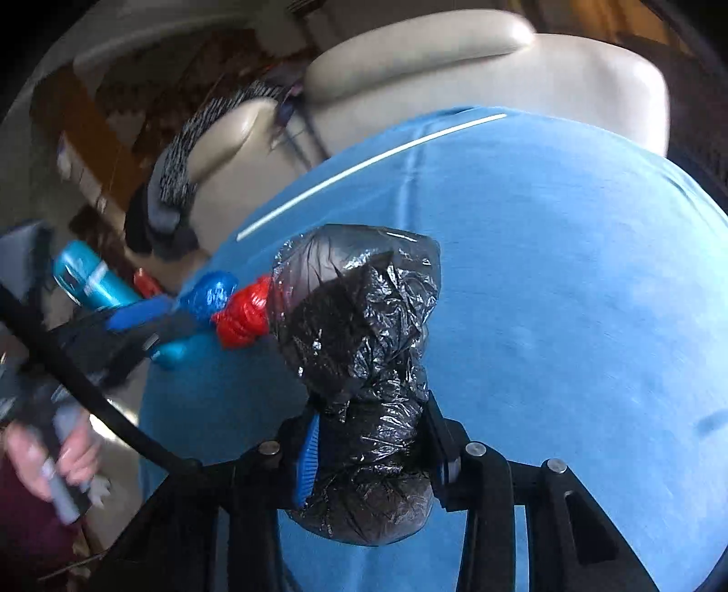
larger camera distance the black trash bag at pixel 364,328 or the spot at 558,235 ... The spot at 558,235
the spot at 555,470 distance from viewpoint ... 2.4 inches
lens-to-spot at 347,431 distance ... 3.7 inches
